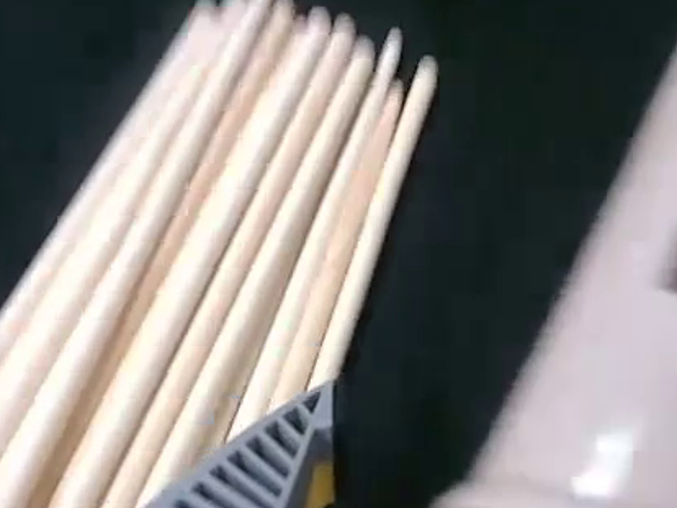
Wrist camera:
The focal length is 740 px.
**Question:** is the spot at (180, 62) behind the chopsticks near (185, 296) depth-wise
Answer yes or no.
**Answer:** yes

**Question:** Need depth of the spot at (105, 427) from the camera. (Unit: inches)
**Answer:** Depth: 6.1 in.

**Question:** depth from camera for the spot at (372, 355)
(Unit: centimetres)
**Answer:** 16.2 cm.

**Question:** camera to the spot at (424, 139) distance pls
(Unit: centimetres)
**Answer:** It's about 19.4 cm away.

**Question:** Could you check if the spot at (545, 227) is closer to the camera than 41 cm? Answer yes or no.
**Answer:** yes

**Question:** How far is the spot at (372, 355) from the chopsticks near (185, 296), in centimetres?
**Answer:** roughly 4.4 cm

